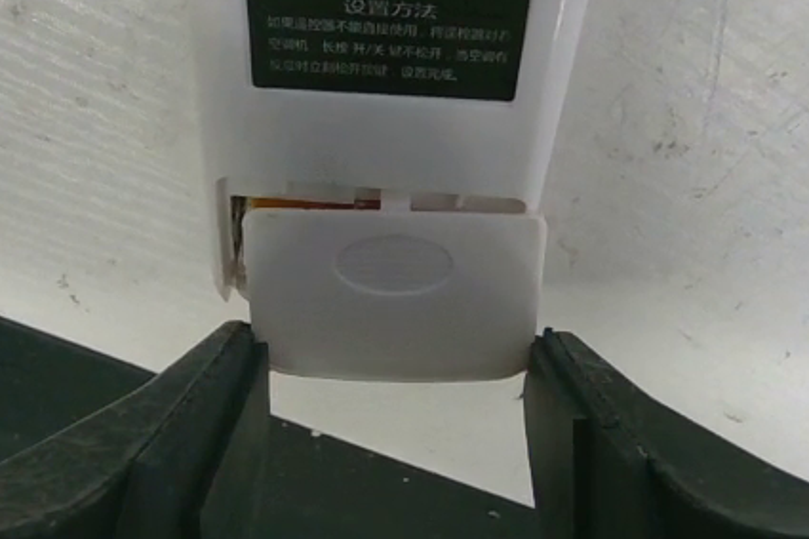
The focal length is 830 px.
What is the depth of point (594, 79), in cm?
13.6
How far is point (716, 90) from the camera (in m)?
0.14
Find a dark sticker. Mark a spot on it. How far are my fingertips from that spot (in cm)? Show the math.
Where the fingertips would meet: pixel (396, 335), depth ≈ 14.9 cm
Dark sticker: pixel (349, 35), depth ≈ 11.0 cm
Ahead = object depth − fingertip depth = 11.0 − 14.9 = -3.9 cm
Right of the fingertips ≈ -0.5 cm
Down from the fingertips ≈ -4.4 cm
Total distance = √(ahead² + right² + down²) = √((-3.9)² + (-0.5)² + (-4.4)²) = 5.9 cm
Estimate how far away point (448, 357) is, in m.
0.15
